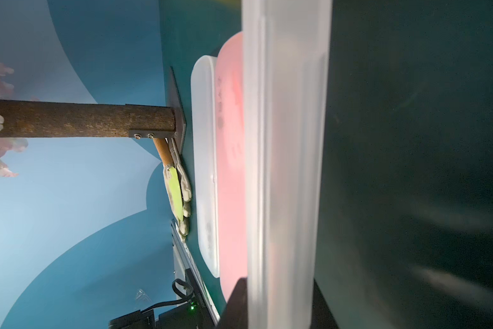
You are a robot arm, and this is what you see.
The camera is 85 mm above the table.
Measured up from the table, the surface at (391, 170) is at 0 mm.
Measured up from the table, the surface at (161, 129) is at 28 mm.
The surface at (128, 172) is 88 mm above the table.
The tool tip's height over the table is 38 mm.
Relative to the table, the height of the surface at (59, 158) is 215 mm.
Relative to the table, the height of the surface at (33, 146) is 253 mm.
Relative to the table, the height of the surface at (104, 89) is 119 mm.
